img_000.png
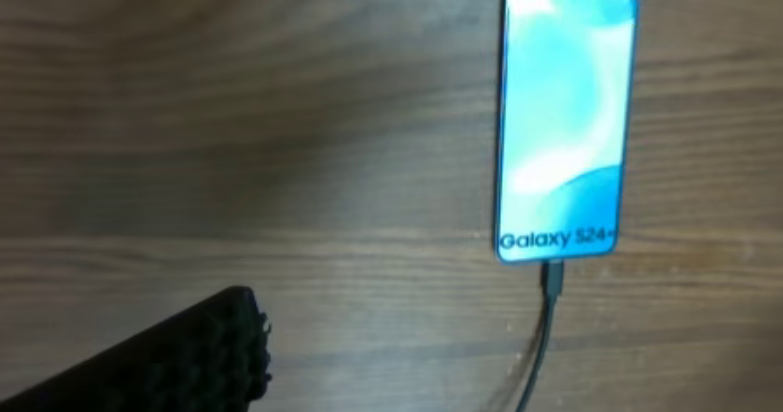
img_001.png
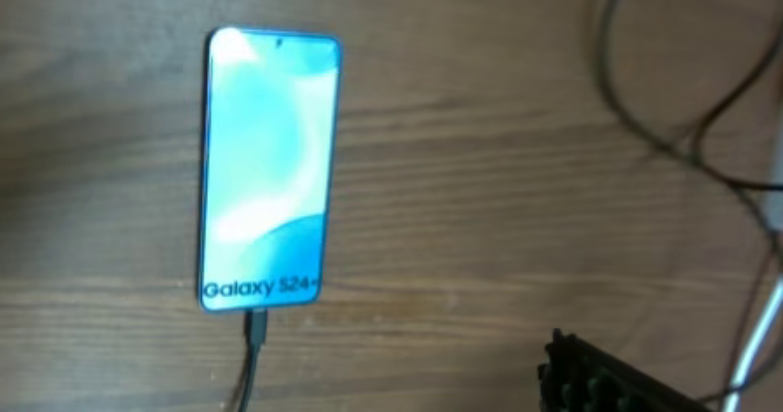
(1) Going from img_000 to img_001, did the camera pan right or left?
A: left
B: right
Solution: B: right
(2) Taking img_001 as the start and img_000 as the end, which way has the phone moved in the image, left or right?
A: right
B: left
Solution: A: right
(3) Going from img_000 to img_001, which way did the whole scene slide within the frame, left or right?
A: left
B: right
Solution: A: left
